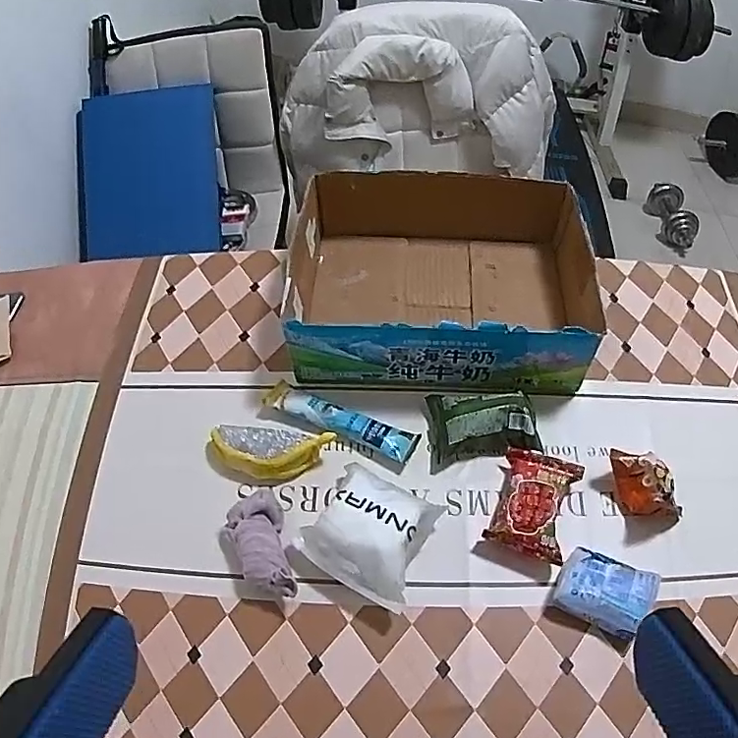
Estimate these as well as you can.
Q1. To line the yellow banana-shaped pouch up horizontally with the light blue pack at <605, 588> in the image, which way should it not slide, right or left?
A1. Left.

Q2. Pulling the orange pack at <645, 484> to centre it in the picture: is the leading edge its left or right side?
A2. Left.

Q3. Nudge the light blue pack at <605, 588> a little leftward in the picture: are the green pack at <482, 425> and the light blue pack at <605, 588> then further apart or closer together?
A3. Closer together.

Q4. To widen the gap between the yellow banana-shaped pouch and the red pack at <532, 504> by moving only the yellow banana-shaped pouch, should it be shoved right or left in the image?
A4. Left.

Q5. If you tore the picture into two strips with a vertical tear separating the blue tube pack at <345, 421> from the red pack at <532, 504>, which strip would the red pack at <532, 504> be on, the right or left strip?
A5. Right.

